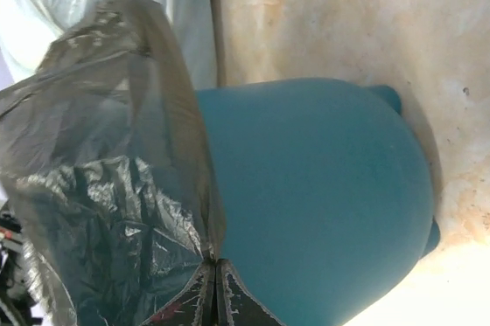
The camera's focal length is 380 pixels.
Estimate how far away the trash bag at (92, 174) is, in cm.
15.9
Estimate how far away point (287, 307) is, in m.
0.195
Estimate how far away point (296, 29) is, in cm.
37.6
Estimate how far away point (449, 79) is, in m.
0.264
